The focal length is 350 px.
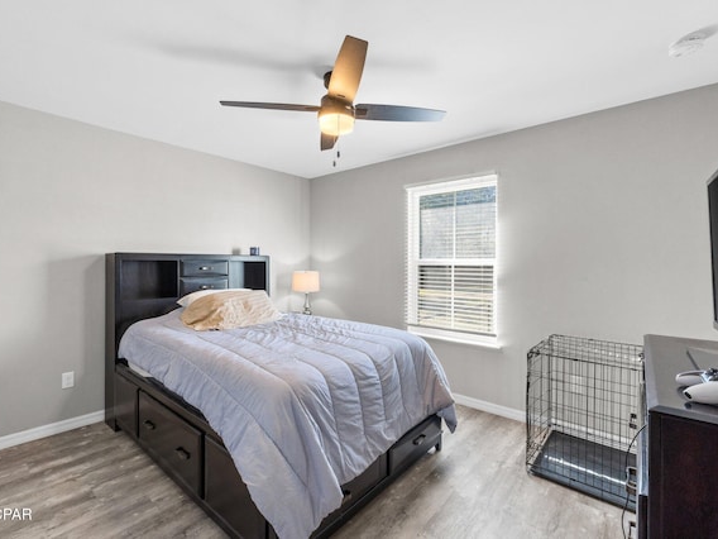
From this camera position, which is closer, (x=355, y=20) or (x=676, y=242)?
(x=355, y=20)

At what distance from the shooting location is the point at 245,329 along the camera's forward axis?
106 inches

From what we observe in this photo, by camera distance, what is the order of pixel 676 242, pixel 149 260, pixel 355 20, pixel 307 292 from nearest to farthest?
pixel 355 20 → pixel 676 242 → pixel 149 260 → pixel 307 292

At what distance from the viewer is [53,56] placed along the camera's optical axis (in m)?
1.94

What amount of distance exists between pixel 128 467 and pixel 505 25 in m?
3.40

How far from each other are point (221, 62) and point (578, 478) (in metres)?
3.36

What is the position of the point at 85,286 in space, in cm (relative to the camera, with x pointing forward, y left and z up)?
(282, 229, -14)

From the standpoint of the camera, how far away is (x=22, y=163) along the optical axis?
2.50 meters

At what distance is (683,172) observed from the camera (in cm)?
242

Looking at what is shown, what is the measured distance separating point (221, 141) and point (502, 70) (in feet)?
8.08

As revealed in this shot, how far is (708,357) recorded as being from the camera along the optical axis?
142 cm

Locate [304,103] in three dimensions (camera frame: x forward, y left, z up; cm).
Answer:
(257, 41, 123)

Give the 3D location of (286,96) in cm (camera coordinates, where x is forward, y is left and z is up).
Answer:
(246, 52, 122)

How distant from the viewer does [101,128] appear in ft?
9.53

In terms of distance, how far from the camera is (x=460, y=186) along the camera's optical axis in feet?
11.3

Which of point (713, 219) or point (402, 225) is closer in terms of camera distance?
point (713, 219)

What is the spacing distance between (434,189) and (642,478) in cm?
297

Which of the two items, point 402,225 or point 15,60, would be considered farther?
point 402,225

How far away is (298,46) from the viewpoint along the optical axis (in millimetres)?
1904

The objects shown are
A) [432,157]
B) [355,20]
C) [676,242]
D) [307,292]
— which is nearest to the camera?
[355,20]

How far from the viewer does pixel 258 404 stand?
4.99 feet

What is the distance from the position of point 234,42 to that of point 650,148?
2817 millimetres

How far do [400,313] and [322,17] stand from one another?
283 cm
